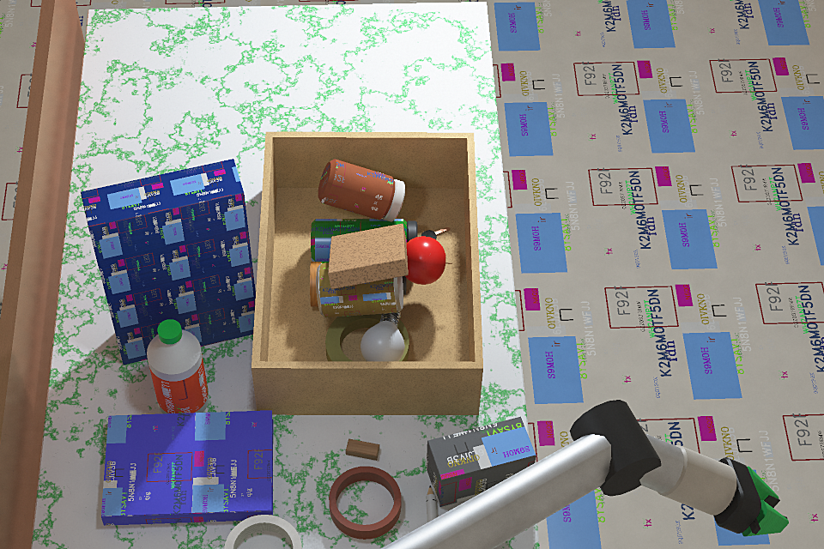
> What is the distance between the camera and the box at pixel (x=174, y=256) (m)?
Roughly 2.00 m
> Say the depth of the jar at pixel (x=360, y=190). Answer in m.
Roughly 2.18 m
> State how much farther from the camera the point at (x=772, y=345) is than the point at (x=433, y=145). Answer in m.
Roughly 0.95 m
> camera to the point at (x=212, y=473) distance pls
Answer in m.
Roughly 2.04 m
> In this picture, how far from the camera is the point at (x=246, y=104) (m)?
Roughly 2.44 m
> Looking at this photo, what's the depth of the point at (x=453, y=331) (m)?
Roughly 2.20 m
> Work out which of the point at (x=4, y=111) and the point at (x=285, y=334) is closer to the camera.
The point at (x=285, y=334)
